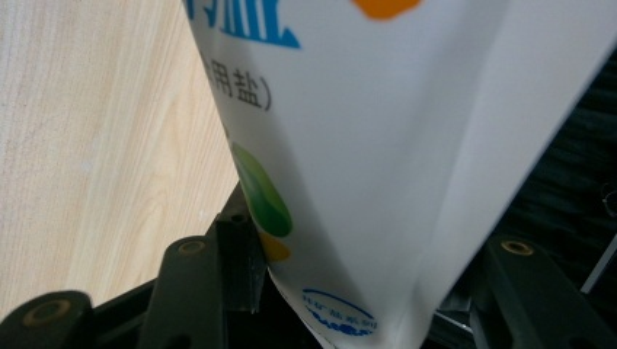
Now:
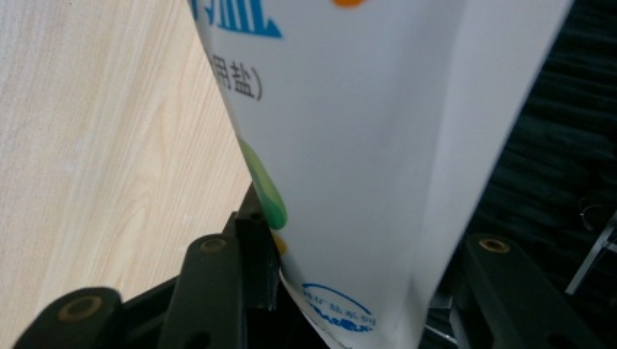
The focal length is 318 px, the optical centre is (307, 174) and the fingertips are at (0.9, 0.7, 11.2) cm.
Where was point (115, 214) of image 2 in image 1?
[133, 212]
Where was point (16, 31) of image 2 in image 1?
[28, 30]
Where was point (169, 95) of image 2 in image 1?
[182, 90]
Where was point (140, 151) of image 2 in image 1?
[155, 149]
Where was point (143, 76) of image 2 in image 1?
[155, 72]
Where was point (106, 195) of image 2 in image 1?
[124, 194]
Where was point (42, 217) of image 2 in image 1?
[62, 217]
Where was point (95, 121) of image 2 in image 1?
[109, 120]
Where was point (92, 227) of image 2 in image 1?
[111, 226]
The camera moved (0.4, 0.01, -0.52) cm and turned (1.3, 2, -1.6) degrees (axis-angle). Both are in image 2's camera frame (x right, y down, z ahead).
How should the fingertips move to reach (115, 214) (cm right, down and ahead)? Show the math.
Same point in image 1: (133, 212)
Lens distortion: small
Without the rotation = (133, 212) rotated by (-1.3, -2, 1.6) degrees = (117, 215)
Shift in x = 117 − 115 = 2 px, too small to triangulate
Estimated depth ≈ 23.2 cm
Right of the camera ≈ -14.2 cm
Down from the camera ≈ 3.0 cm
From the fingertips = (right, down, depth) − fingertips = (-14.2, 3.0, 23.2) − (0.9, 0.7, 11.2) = (-15.1, 2.3, 12.0) cm
Between the fingers? no
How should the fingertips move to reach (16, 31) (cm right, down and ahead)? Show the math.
Same point in image 1: (28, 30)
Lens distortion: small
Without the rotation = (28, 30) rotated by (-1.3, -2, 1.6) degrees = (15, 26)
Shift in y = 26 − 31 = -5 px, too small to triangulate
Estimated depth ≈ 13.4 cm
Right of the camera ≈ -12.4 cm
Down from the camera ≈ -6.1 cm
From the fingertips = (right, down, depth) − fingertips = (-12.4, -6.1, 13.4) − (0.9, 0.7, 11.2) = (-13.3, -6.8, 2.2) cm
Between the fingers? no
